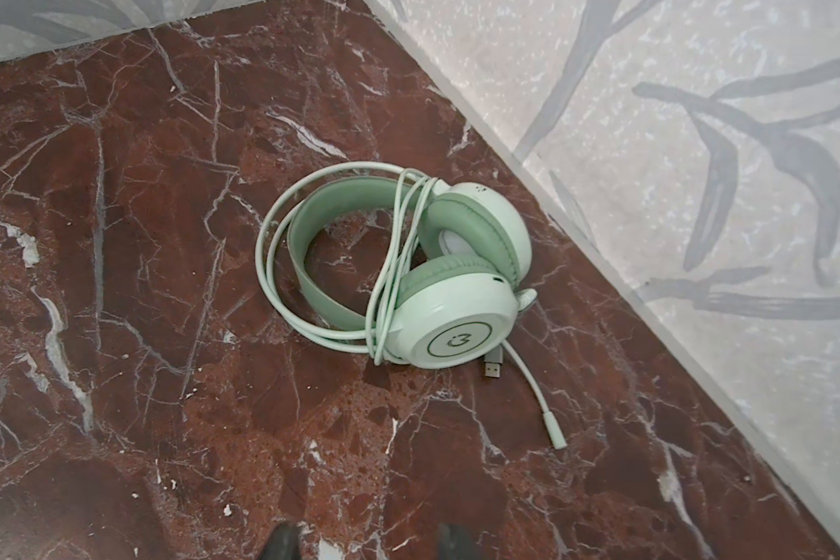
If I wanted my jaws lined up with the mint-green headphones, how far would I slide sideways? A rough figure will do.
0.06 m to the right
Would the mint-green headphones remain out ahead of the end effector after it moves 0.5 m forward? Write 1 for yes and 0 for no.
0
